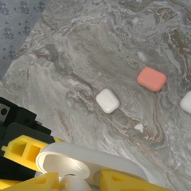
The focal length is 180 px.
remaining end effector advance to the small white case near (107, 100)? Report lengths in cm. Round it. Number only.
33
To grab the small white case near (107, 100), do I steer left or right?
right
Give the horizontal offset in the image from the fingertips to the coral case near (151, 78). Report lengths in cm. Round it.
right by 16
Tell me how much farther the gripper must advance to line up with the coral case near (151, 78). Report lengths in cm. Round it. Number only.
32
